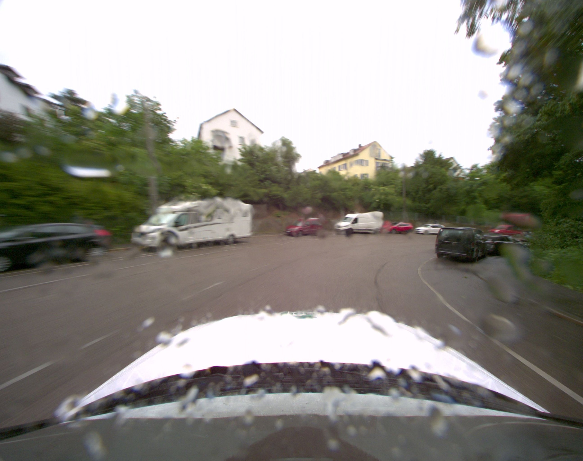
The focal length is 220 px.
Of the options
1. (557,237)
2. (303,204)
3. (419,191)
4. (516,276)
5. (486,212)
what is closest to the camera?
(516,276)

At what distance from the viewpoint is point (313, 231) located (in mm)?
23327

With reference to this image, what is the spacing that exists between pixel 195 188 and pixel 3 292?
48.4 ft

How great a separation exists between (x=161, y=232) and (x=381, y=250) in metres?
13.3

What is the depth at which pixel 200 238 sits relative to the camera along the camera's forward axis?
41.8 feet

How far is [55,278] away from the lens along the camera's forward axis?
5.97 metres

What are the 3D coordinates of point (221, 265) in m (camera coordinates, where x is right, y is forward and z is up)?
(-2.77, 8.11, -1.34)

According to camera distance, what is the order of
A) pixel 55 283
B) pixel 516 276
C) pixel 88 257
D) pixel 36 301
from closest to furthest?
pixel 36 301, pixel 55 283, pixel 516 276, pixel 88 257

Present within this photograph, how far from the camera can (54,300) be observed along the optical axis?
14.4 ft

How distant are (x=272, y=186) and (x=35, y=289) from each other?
22.1 metres

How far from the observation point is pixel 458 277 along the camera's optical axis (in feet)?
25.9

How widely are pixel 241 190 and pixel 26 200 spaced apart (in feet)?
48.3

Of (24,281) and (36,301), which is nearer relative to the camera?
(36,301)

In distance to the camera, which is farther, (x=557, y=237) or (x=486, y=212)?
(x=486, y=212)

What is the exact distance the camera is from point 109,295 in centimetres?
468

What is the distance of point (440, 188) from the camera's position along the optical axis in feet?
109

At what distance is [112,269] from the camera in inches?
283

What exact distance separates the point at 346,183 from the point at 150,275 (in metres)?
31.4

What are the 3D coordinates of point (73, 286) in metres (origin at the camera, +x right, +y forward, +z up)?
(-5.34, 5.23, -1.37)

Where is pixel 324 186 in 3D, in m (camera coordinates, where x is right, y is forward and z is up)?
(4.35, 33.30, 6.48)

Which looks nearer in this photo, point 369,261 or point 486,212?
point 369,261

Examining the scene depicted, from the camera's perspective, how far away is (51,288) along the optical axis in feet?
16.7

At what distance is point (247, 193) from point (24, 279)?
1788 centimetres
